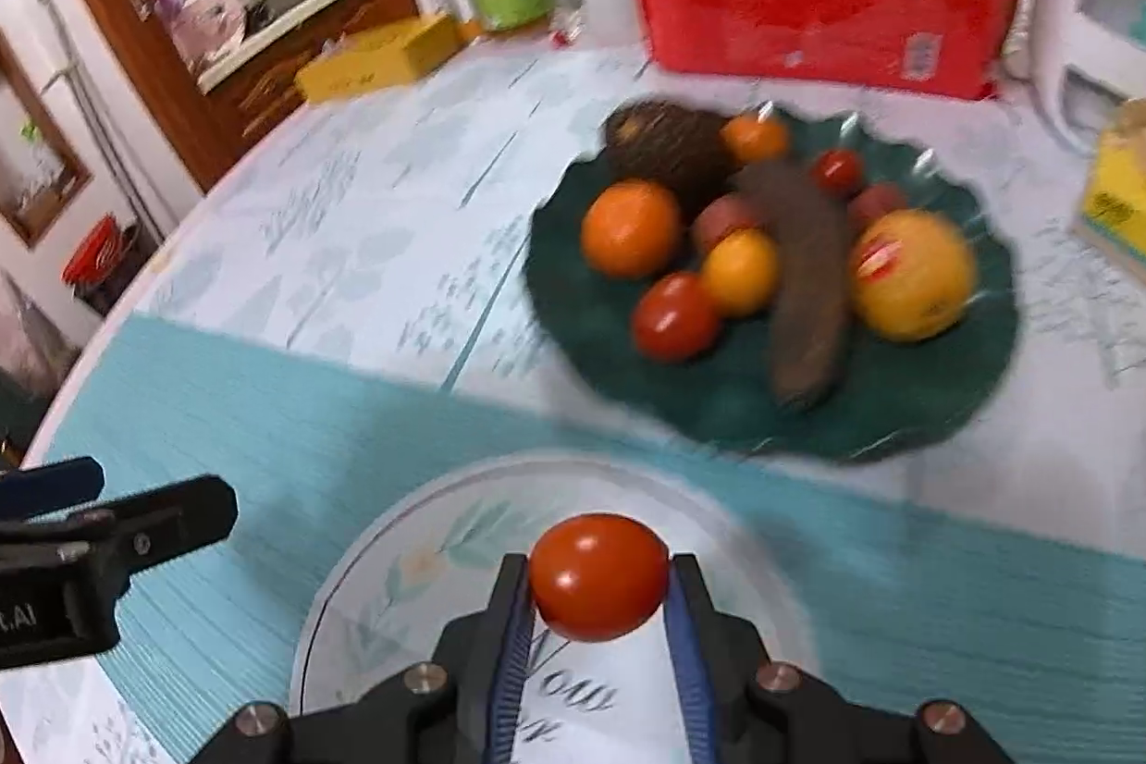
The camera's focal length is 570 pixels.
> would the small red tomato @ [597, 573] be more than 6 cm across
No.
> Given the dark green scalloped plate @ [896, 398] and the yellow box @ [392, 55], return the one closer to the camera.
The dark green scalloped plate.
